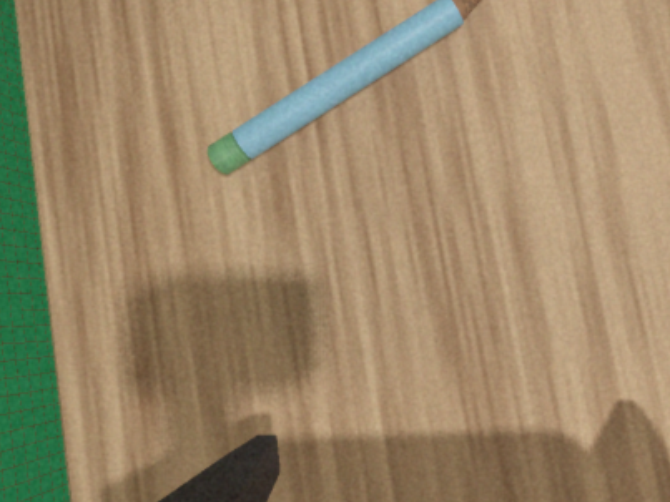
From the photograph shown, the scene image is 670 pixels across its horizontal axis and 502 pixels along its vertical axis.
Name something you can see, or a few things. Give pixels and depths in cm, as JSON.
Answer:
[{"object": "pen", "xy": [343, 80], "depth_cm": 20.6}]

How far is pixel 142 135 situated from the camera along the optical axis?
23.1 cm

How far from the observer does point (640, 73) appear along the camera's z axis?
19.3 centimetres

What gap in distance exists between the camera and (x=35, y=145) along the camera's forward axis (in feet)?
0.785

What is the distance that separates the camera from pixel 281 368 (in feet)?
0.701

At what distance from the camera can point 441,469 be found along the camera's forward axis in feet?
0.654
